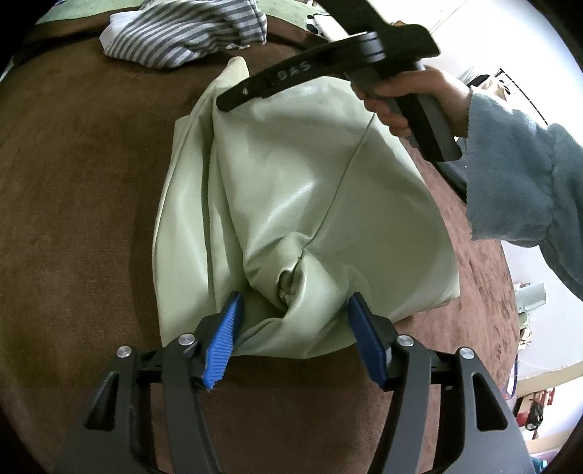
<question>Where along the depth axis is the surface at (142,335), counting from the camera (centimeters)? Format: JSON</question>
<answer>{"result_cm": 11.9}</answer>
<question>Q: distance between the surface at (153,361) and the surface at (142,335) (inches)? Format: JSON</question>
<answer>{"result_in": 3.1}</answer>
